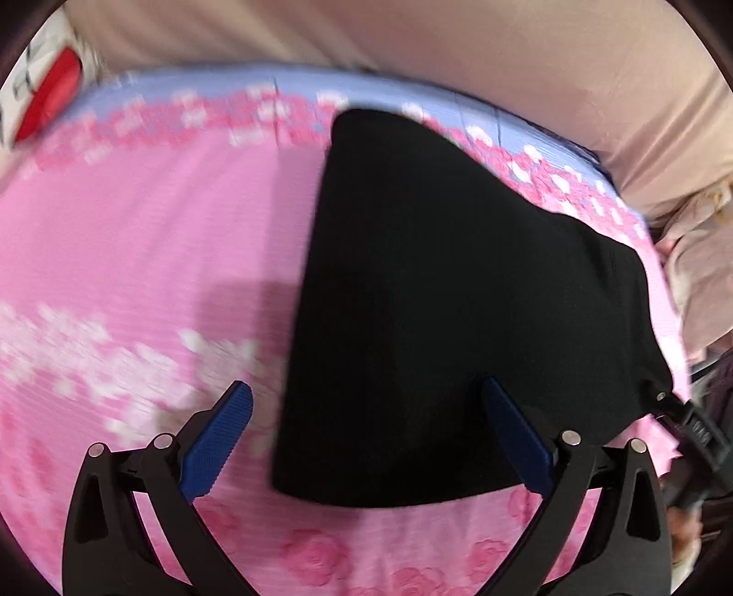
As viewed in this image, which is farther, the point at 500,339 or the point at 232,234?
the point at 232,234

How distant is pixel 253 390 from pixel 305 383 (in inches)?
1.19

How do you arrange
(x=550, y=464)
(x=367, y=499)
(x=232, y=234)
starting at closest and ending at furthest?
(x=550, y=464) < (x=367, y=499) < (x=232, y=234)

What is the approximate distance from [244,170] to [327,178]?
0.256ft

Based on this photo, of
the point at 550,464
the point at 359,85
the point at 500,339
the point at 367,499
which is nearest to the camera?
the point at 550,464

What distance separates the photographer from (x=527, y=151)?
32.4 centimetres

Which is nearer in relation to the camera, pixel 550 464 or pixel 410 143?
pixel 550 464

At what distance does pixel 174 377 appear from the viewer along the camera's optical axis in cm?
11.8

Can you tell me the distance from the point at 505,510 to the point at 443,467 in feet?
0.23

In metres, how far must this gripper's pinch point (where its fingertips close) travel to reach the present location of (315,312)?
0.04

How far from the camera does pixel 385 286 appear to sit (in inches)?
5.37

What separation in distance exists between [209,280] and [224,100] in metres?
0.24

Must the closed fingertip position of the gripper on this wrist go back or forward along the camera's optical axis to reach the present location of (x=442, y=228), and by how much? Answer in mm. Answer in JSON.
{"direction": "forward", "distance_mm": 24}

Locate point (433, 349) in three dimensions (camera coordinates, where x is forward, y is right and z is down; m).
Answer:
(0.132, 0.033, 0.024)

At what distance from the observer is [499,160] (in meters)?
0.29

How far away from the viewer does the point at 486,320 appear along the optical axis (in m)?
0.14

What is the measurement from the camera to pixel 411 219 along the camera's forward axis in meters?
0.15

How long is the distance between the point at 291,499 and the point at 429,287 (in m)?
0.13

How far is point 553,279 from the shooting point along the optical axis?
0.17 meters

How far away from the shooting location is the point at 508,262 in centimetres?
16.1

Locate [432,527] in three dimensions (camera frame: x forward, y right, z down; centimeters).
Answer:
(11.2, 3.6, 12.2)

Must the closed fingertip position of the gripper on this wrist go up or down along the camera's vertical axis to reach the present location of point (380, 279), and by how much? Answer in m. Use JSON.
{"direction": "up", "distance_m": 0.044}

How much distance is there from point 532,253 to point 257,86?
35.2cm

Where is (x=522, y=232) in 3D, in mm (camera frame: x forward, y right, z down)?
(174, 112, -48)

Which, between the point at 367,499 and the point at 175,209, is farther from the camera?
the point at 175,209

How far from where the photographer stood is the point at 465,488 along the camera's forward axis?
111mm

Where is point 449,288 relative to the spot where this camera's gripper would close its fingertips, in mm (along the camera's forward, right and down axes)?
(14, 45, -41)
